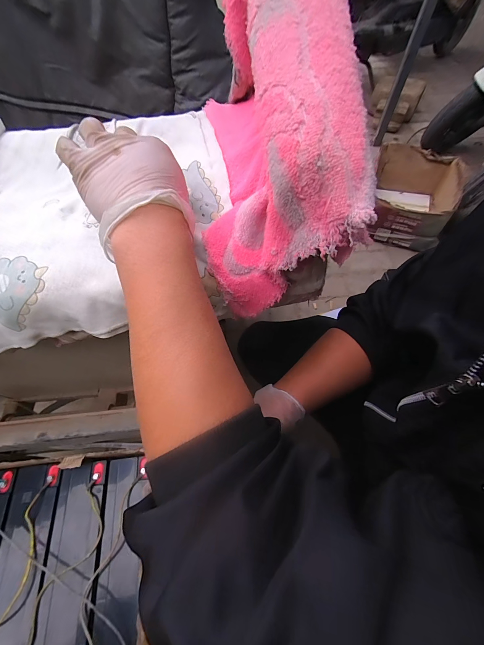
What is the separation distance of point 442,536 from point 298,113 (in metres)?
0.235

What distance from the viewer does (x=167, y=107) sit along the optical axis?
545 mm

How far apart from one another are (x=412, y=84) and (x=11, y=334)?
202.2 centimetres

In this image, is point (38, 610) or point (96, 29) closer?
point (38, 610)

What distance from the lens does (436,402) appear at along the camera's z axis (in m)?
0.189

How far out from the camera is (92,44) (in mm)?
502

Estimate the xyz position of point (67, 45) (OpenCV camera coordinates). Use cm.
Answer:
(-33.1, -52.6, 52.2)

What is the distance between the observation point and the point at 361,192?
0.173 m

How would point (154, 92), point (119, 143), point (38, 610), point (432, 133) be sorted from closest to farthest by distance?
point (119, 143) < point (38, 610) < point (154, 92) < point (432, 133)

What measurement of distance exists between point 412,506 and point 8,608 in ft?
1.818

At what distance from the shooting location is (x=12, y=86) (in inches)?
22.43

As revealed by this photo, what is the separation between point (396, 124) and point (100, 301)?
5.731ft

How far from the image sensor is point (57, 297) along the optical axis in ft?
0.857

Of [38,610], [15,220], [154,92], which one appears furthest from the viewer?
[154,92]

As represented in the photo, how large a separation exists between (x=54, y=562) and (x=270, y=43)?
0.671 metres

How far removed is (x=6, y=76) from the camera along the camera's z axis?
55.8 cm

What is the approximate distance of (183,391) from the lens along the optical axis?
0.515 feet

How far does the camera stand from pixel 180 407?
0.505 feet

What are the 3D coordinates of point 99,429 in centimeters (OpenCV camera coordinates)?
(-23.5, 17.7, 45.2)

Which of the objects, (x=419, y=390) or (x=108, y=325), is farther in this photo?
(x=108, y=325)

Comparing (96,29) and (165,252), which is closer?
(165,252)

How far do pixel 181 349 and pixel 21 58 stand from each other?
76.3 centimetres

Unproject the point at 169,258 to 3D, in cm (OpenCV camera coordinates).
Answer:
(-4.8, -4.2, 18.2)
